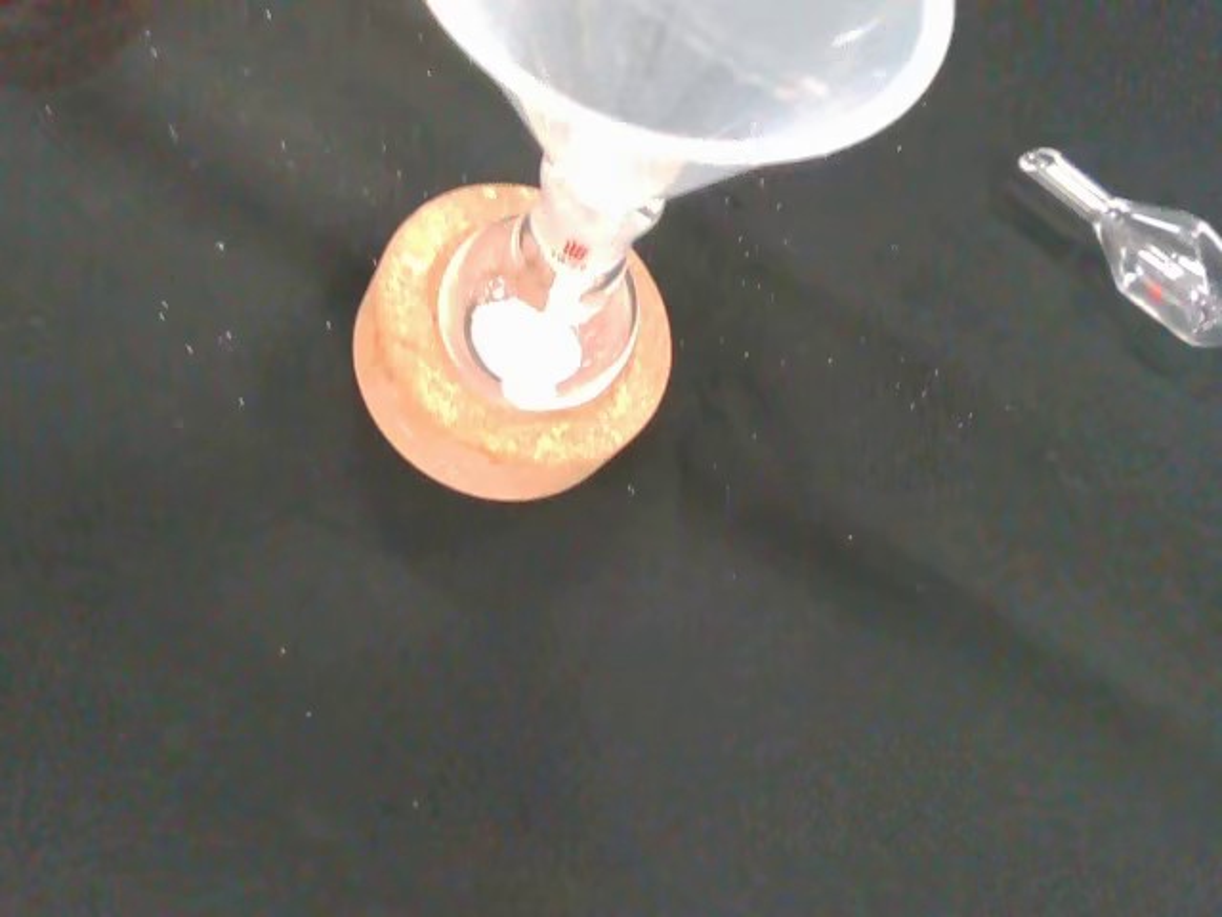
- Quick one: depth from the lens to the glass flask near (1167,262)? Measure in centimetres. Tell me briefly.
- I'd estimate 43.6 cm.
